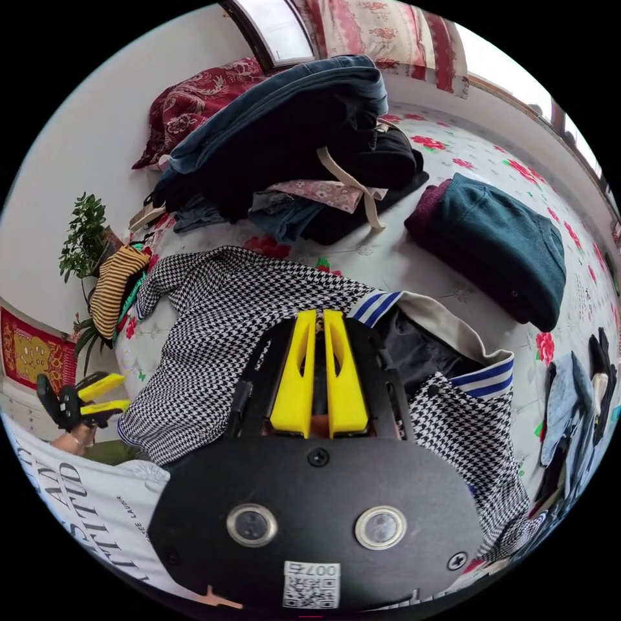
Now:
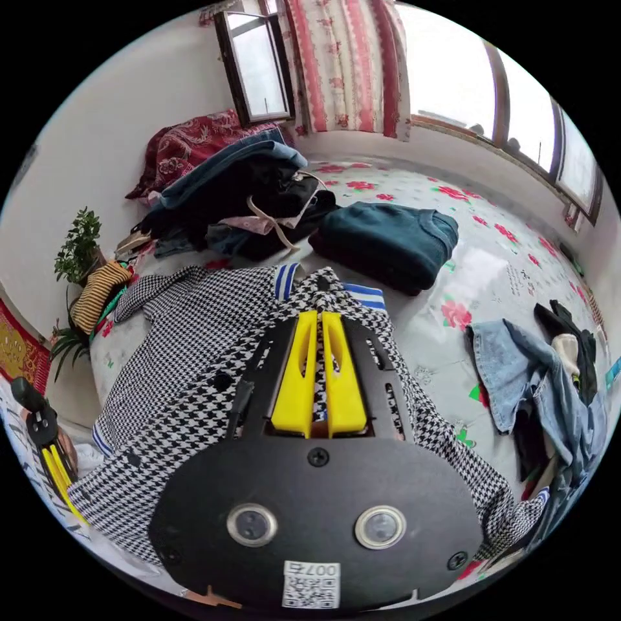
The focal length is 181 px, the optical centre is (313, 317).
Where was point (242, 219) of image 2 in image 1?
[313, 185]
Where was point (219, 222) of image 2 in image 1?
[271, 189]
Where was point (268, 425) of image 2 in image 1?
on the gripper
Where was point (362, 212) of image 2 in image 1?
[486, 202]
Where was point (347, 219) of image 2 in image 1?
[473, 211]
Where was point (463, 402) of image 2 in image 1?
[529, 438]
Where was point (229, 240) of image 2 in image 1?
[292, 218]
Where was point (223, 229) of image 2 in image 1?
[280, 199]
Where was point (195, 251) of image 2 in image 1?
[227, 224]
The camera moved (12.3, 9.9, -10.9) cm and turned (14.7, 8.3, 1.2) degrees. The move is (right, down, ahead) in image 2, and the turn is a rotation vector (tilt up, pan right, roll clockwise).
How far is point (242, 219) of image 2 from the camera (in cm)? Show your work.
In image 1: (313, 185)
Lens distortion: too large to triangulate
Depth by eye ≈ 35.7 cm
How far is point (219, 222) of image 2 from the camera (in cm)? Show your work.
In image 1: (271, 189)
Lens distortion: too large to triangulate
Depth by eye ≈ 37.0 cm
